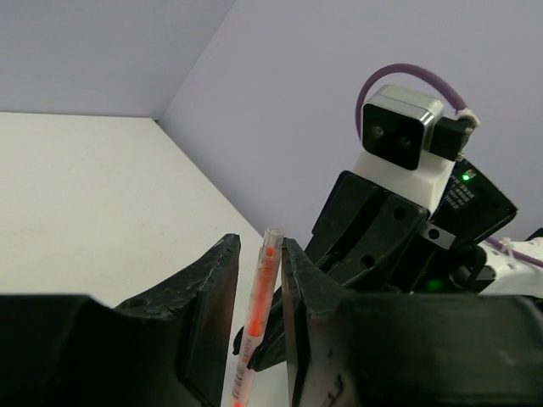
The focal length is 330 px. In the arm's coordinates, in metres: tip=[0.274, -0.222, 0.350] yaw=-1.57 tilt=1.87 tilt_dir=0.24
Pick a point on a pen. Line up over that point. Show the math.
Pen: at (270, 250)
Spot straight below the gripper: below the picture
Gap right in the picture: about 0.002 m
Gap up in the picture: about -0.008 m, ignoring height (the point only appears above the landing spot because of the viewpoint)
Picture right, in the arm's axes = (cos(yaw), sin(yaw)) = (cos(-1.57), sin(-1.57)) = (0.001, -1.000)
Picture up, in the arm's axes = (-sin(yaw), cos(yaw)) = (1.000, 0.001)
Move = gap right * picture right + gap up * picture up = 0.002 * (0.001, -1.000) + (-0.008) * (1.000, 0.001) = (-0.008, -0.002) m
Goal = tip + move = (0.274, -0.222) + (-0.008, -0.002) = (0.266, -0.224) m
Length of the move = sqrt((-0.008)^2 + (-0.002)^2) = 0.008 m
Already lined up (within 0.02 m)? 0.008 < 0.02, so yes
